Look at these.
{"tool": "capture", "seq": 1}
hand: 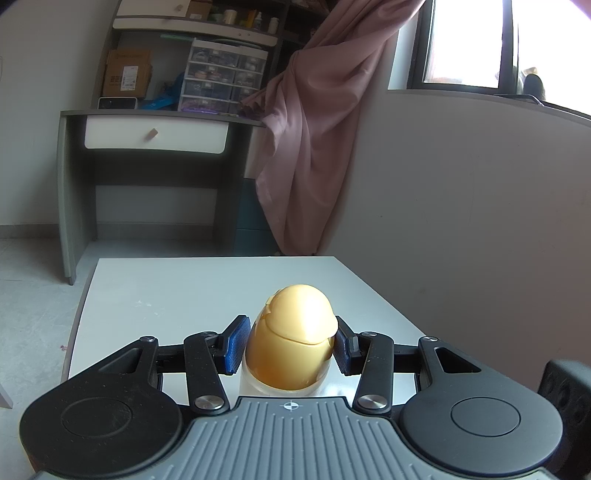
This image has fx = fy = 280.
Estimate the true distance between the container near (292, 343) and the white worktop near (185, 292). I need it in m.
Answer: 0.259
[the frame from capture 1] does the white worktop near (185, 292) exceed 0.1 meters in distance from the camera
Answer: yes
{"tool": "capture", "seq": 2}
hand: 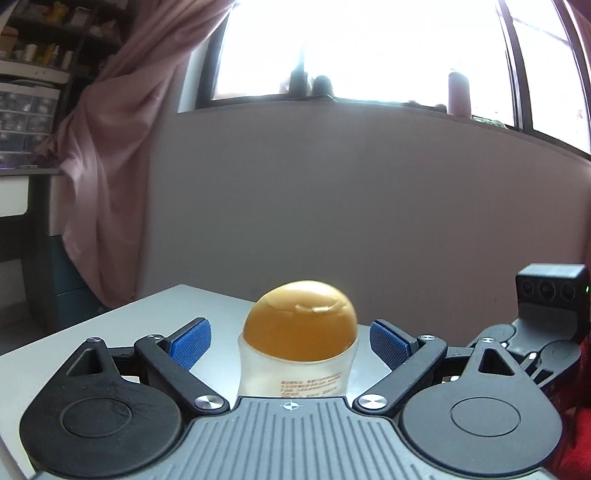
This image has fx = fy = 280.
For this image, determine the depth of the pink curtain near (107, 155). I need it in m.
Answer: 0.861
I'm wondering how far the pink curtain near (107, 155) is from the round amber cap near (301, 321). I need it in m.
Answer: 1.133
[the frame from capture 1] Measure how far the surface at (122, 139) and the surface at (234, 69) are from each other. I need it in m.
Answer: 0.639
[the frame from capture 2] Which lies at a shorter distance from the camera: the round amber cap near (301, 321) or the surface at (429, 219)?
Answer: round amber cap near (301, 321)
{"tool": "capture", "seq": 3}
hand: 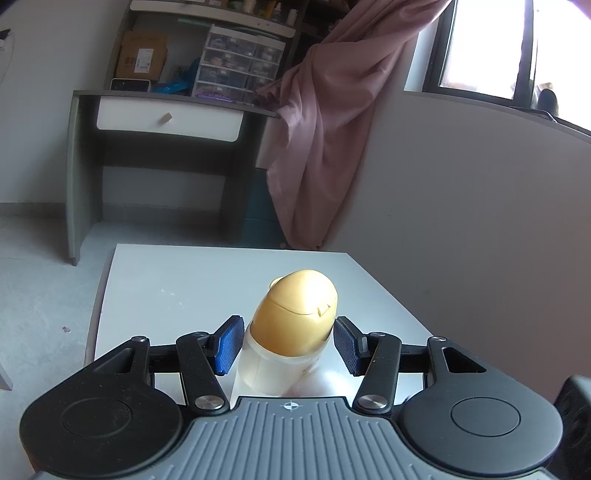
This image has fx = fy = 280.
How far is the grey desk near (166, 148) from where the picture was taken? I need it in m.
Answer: 1.335
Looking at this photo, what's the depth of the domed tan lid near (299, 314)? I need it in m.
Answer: 0.116
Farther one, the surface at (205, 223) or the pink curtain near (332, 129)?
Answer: surface at (205, 223)
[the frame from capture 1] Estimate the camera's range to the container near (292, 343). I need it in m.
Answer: 0.104
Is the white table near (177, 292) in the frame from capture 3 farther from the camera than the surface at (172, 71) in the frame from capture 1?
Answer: no
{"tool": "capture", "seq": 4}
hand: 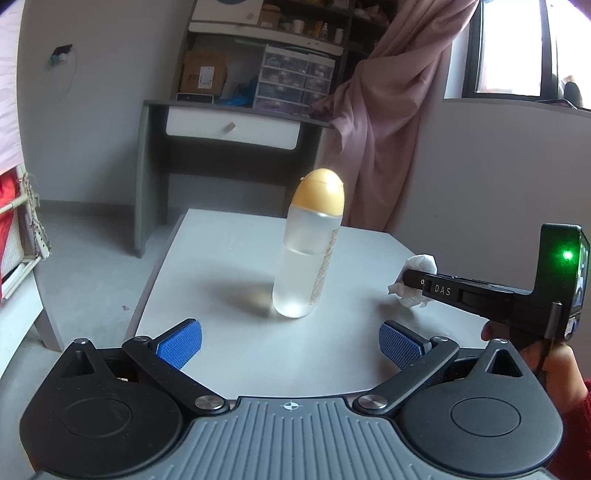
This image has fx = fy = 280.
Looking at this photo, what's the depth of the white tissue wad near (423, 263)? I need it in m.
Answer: 0.281
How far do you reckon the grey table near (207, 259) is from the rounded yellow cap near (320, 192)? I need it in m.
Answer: 0.177
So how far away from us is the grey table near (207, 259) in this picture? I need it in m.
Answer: 0.325
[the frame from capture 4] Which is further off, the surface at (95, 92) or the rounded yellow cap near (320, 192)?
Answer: surface at (95, 92)
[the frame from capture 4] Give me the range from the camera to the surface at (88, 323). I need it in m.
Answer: 0.764
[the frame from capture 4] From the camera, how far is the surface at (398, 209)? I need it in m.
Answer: 1.190
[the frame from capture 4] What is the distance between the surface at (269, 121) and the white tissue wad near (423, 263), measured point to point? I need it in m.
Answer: 0.980
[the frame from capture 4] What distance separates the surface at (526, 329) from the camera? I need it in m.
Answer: 0.137
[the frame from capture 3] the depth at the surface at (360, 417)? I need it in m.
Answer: 0.056
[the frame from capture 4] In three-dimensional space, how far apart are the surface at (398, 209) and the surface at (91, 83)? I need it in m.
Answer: 1.967
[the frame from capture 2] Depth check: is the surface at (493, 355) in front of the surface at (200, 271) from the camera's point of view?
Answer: yes
